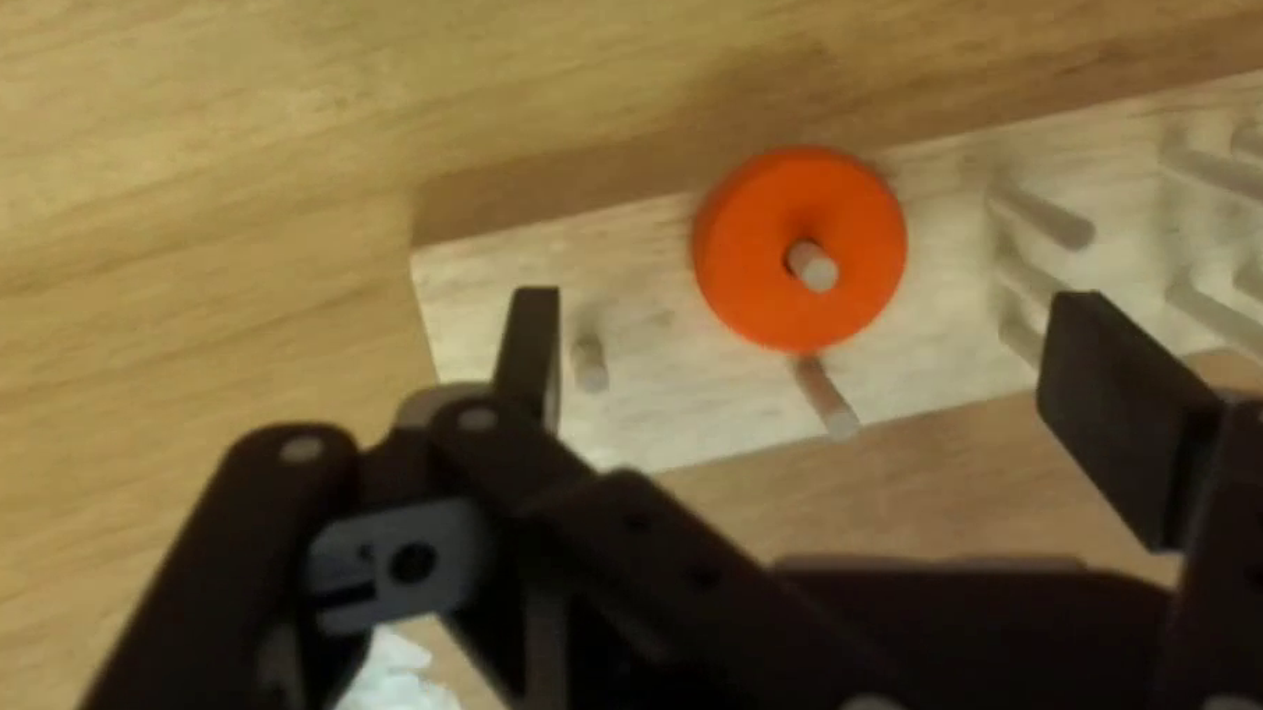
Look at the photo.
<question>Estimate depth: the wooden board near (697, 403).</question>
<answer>0.196 meters</answer>
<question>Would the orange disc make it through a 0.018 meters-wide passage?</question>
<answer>No</answer>
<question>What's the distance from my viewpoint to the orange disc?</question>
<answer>0.180 meters</answer>
